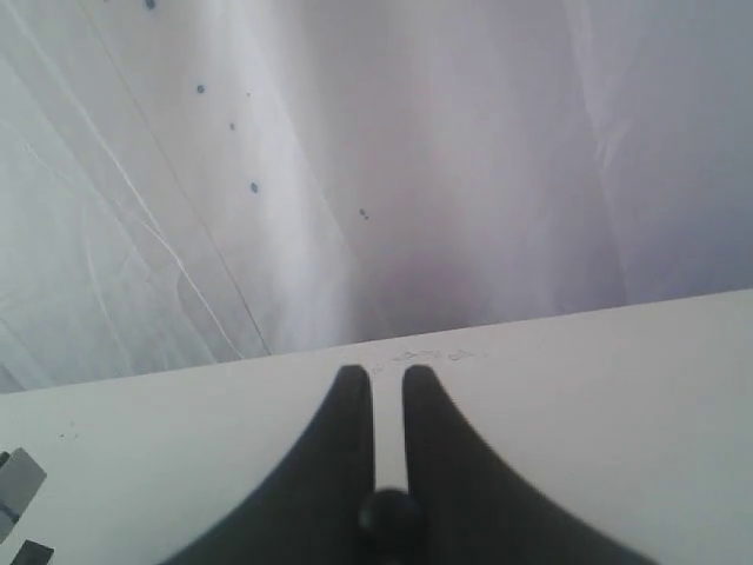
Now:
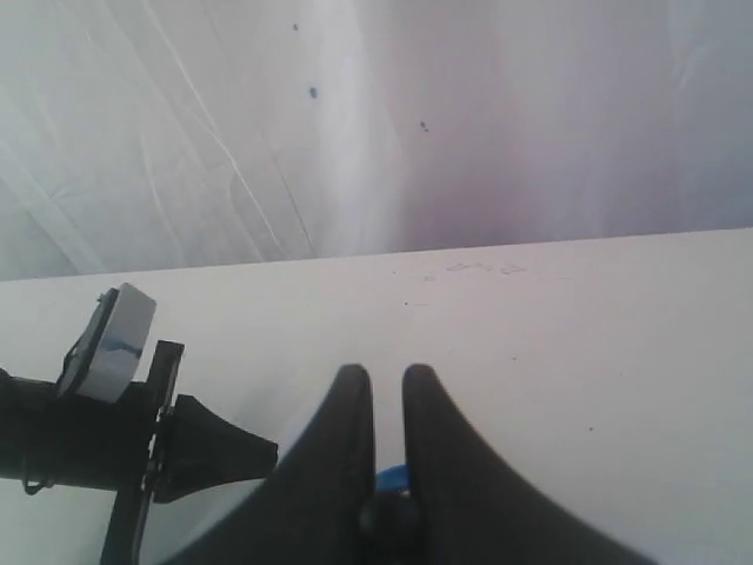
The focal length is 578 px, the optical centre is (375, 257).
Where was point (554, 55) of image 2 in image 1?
[483, 140]
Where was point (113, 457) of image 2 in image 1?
out of view
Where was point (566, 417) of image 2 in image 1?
hidden
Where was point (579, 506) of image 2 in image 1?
out of view
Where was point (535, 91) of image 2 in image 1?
[469, 174]
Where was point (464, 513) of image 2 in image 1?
on the gripper
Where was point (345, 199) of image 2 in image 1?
[294, 292]
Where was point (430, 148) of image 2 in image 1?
[373, 236]
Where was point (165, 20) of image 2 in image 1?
[103, 127]
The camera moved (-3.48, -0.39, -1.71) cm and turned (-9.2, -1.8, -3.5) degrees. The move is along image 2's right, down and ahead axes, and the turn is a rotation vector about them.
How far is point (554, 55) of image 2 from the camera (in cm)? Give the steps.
Match in image 1: (483, 140)
Lens distortion: small
Without the rotation = (483, 140) rotated by (9.2, 1.8, 3.5) degrees = (518, 46)
Disparity in x = 518 - 554 = -36 px
Pixels from centre = 518 - 375 = 143 px
Depth = (focal length · move right - pixels from centre · move ahead) / disparity = (578 · (-3.48) - 143 · (-1.71)) / (-36) = (-2011.44 - (-244.53)) / (-36) = -1766.91 / (-36) = 49.1 cm
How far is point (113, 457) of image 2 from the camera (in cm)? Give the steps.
Match in image 1: out of view, so can't triangulate
Depth ≈ 32.7 cm
